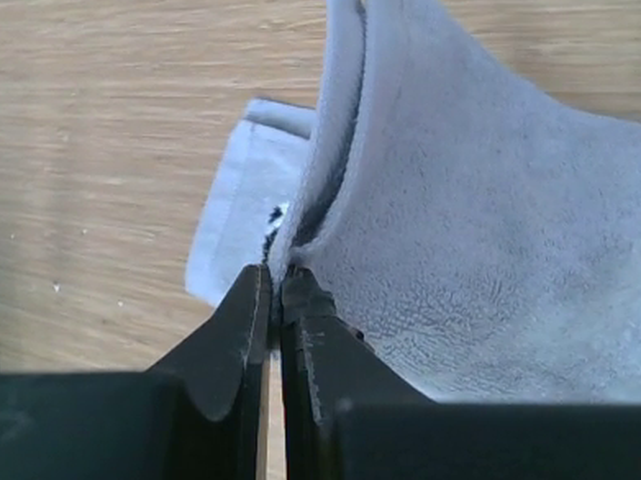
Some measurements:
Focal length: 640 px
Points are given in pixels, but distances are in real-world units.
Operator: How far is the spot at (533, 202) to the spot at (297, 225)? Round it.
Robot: 16 centimeters
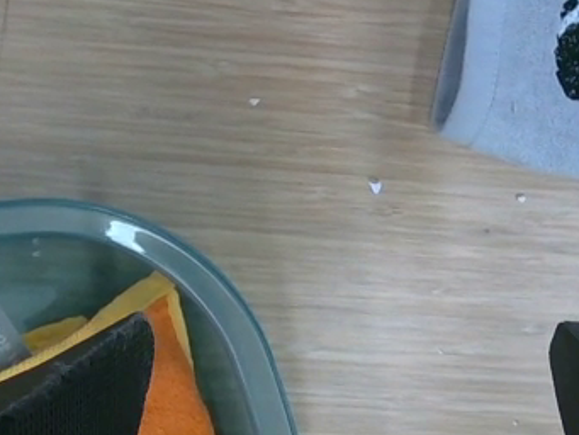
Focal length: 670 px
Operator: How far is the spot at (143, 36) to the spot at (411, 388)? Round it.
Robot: 19 centimeters
